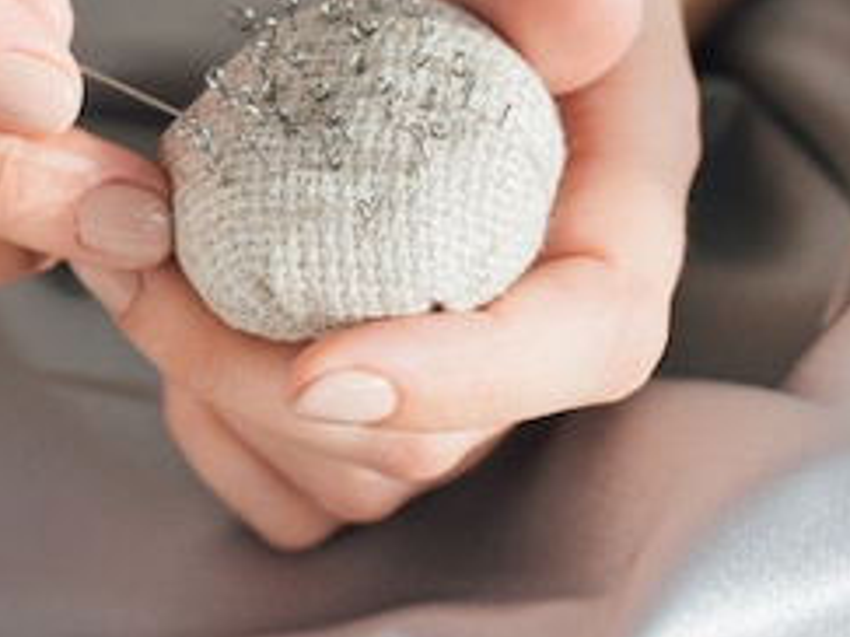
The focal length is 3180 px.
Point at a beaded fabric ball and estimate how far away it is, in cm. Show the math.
Location: (362, 166)
Opposite edges: (176, 225), (554, 103)
Size in pixels = √((554 - 176)² + (225 - 103)²) = 397 px
True size ≈ 5.2 cm
Distance from the camera = focal length × true size / size in pixels = 3180 × 5.2 / 397 = 41.7 cm
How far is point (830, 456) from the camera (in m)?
0.435
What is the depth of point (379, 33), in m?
0.426
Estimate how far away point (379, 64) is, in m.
0.422
